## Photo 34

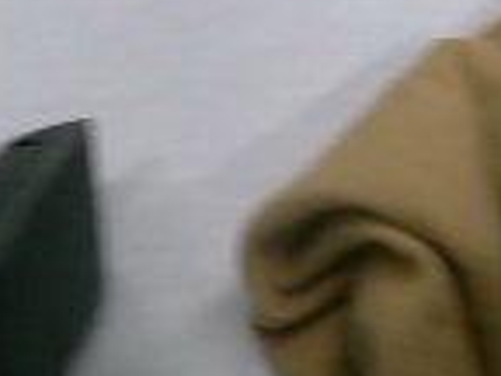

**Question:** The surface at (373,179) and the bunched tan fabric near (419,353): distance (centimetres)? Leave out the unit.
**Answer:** 2.3

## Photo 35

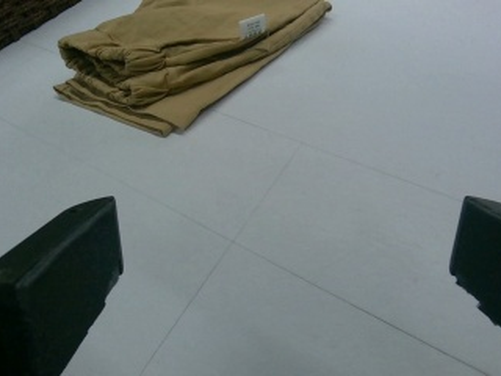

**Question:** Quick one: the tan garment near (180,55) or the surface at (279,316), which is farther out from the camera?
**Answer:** tan garment near (180,55)

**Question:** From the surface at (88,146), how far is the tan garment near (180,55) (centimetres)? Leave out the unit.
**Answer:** 10.5

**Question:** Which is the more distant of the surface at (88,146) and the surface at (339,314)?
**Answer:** surface at (88,146)

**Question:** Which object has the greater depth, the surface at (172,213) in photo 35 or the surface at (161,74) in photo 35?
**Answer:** surface at (161,74) in photo 35

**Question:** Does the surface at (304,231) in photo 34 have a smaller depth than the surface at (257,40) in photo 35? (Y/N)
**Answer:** Y

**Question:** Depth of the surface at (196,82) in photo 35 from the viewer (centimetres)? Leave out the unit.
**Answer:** 28.9

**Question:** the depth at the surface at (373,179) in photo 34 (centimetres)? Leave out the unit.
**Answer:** 9.8

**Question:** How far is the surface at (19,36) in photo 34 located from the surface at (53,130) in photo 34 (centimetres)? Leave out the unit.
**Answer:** 3.4

